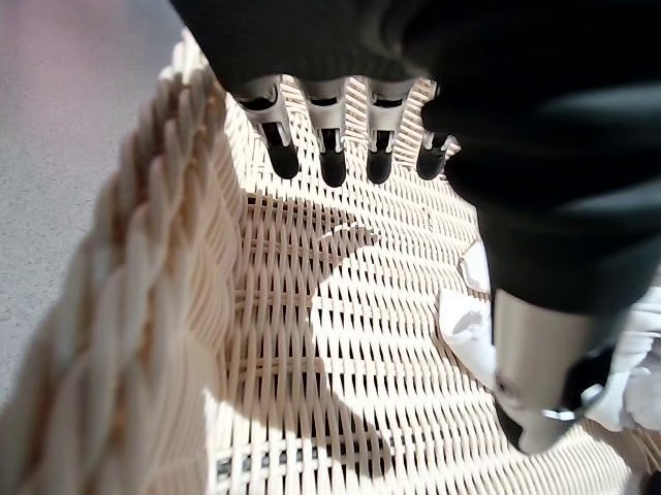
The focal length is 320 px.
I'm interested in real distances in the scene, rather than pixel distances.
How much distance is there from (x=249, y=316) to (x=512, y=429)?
0.095 m

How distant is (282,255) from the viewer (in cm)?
15.7

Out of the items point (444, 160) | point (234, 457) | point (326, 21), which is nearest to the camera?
point (326, 21)

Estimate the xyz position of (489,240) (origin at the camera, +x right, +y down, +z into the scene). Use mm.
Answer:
(30, -5, 65)

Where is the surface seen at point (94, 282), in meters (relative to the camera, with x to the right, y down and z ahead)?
(-0.042, 0.003, 0.056)

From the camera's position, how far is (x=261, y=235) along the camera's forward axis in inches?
6.14

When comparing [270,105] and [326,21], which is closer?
[326,21]

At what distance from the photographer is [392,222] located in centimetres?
21.4

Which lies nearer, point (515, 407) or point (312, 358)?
point (515, 407)

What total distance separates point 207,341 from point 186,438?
0.087ft

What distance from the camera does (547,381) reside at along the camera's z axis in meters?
0.071

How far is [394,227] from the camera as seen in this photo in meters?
0.212

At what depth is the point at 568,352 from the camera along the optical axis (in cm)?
6.6

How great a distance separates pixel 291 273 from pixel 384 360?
0.203 feet

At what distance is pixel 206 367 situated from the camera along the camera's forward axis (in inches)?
3.60

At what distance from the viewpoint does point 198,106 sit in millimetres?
87

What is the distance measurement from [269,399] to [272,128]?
99 mm

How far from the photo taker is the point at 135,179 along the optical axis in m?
0.069

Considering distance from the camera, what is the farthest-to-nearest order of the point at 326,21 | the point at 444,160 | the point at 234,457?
the point at 444,160, the point at 234,457, the point at 326,21

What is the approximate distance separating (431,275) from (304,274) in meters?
0.089

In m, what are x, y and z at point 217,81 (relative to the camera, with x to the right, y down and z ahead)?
(-0.034, -0.052, 0.091)

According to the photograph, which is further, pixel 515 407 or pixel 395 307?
pixel 395 307

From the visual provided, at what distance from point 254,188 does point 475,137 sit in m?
0.132
